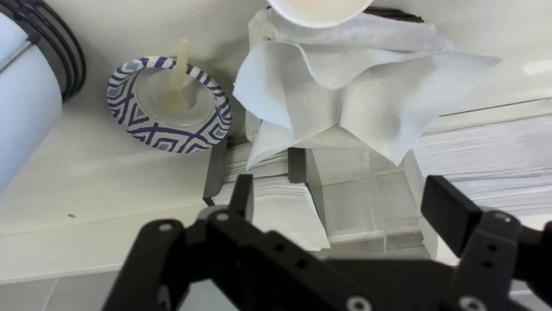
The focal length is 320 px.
Tell me how far into the scene the point at [333, 20] sits, measured from the camera. Report lengths in inches.
9.4 in.
How far does the point at [285, 85] lie from the point of view of this shot (inches)?
11.9 in.
Determine the distance from the point at [442, 161] to the point at [285, 85]. Report lengths in inches.
10.4 in.
What distance is there between the point at [447, 236] and the point at [508, 66] (inches)?
14.1 in.
Which is the far one, the point at [189, 210] or the point at [447, 236]?
The point at [189, 210].
What depth does the camera see the point at [184, 71] at (inches)?
13.6 in.
What is the depth value of the point at [508, 66] (inches)?
15.3 in.
